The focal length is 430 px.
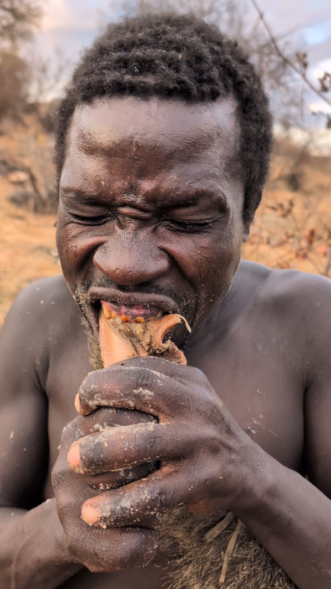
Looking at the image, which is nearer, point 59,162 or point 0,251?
point 59,162

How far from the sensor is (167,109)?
1224 mm

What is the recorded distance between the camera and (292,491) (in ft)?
4.34

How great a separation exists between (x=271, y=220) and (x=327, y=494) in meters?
10.2

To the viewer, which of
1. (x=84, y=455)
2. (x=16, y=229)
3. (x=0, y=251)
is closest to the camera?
(x=84, y=455)

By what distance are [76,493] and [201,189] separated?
2.88ft

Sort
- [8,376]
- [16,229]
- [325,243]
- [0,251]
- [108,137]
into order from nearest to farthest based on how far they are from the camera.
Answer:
[108,137], [8,376], [325,243], [0,251], [16,229]

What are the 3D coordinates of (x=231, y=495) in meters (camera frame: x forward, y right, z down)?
(1.13, 0.18, 0.53)

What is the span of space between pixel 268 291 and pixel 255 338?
234 millimetres

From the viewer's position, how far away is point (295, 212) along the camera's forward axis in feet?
41.5

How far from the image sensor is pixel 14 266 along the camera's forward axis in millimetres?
7859

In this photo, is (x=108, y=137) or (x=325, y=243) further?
(x=325, y=243)

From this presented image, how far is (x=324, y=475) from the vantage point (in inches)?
61.1

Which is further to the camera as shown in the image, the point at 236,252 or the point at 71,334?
the point at 71,334

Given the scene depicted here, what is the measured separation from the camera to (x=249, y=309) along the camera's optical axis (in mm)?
1733

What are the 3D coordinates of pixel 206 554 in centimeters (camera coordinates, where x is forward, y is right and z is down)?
(149, 14, 91)

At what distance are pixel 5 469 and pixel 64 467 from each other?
0.69m

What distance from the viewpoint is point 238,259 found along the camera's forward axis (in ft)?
4.91

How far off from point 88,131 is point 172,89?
0.90 feet

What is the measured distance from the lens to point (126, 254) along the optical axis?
3.94 ft

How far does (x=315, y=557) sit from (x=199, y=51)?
1.64m

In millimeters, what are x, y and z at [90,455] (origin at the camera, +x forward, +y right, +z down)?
(930, -163, 351)

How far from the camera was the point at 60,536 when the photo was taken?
4.23 ft
